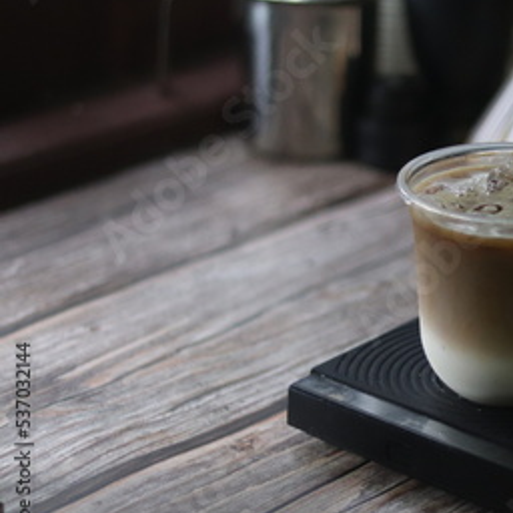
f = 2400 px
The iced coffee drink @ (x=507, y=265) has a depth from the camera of 97.9 cm.
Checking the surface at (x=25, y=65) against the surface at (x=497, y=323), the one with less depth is the surface at (x=497, y=323).
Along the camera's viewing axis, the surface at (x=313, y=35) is 131.8 cm out.
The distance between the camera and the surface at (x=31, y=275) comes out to 117.0 cm.
